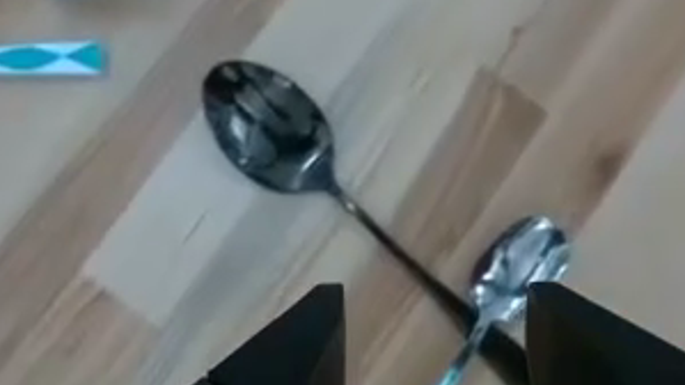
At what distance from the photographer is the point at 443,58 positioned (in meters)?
0.35

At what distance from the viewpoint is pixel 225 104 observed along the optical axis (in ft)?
1.03

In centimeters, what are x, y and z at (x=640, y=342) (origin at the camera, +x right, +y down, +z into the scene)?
(3.4, 1.7, 8.3)

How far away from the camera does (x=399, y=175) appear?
1.129 ft

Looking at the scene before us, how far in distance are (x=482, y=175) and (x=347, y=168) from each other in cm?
6.3

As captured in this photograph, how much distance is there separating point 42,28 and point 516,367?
0.27 metres

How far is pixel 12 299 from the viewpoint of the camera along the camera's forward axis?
1.087 ft

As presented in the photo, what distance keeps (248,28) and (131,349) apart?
15.4 centimetres

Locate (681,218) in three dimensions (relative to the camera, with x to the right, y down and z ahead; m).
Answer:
(0.163, 0.013, 0.349)

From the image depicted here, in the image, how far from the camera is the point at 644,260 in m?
0.35

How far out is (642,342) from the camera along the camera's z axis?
8.3 centimetres

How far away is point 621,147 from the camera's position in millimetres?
350

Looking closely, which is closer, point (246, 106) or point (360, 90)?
point (246, 106)

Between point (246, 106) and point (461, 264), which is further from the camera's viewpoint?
point (461, 264)

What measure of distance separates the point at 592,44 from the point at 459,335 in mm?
153

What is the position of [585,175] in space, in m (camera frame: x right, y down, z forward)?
(0.116, -0.008, 0.349)

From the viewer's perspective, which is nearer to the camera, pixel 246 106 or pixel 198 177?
pixel 246 106

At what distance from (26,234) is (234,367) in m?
0.29

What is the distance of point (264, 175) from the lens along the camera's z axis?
1.074 ft

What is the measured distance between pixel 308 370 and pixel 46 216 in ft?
0.94

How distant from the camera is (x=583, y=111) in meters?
0.35
